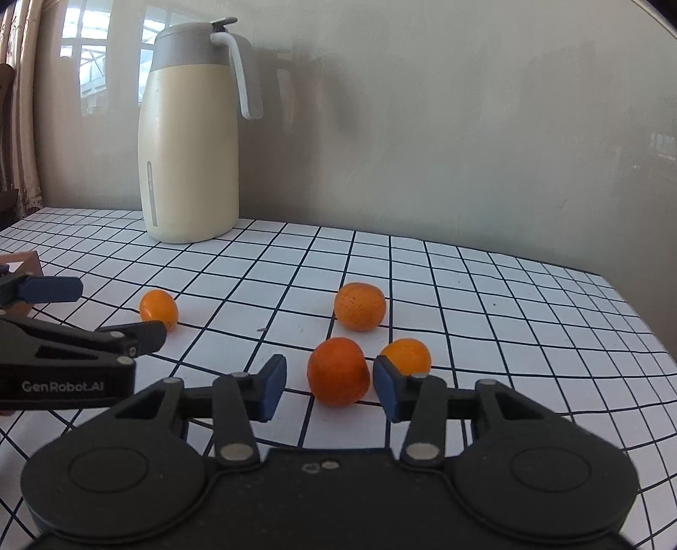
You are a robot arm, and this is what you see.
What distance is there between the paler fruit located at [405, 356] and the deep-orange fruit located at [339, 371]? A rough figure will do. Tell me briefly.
Roughly 5 cm in a straight line.
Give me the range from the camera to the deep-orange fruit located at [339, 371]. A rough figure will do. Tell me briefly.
Maybe 15 cm.
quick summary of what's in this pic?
A black gripper is reaching toward orange fruits on a white table with a black grid pattern, with a cream jug at the back.
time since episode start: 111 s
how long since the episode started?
It's been 111 s since the episode started.
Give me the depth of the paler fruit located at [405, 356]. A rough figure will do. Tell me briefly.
18 cm.
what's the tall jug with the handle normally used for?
It's normally used for keeping drinks hot or cold and pouring them.
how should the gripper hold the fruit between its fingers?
gently, without squeezing hard
